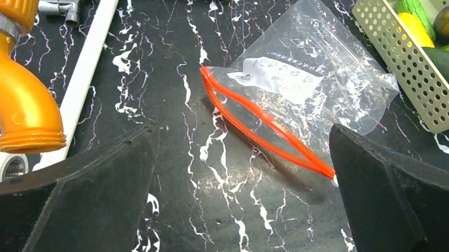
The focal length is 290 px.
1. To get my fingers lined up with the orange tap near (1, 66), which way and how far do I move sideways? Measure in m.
Left: 0.087m
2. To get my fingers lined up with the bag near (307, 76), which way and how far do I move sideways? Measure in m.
Right: 0.077m
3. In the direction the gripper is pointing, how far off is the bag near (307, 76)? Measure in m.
0.168m
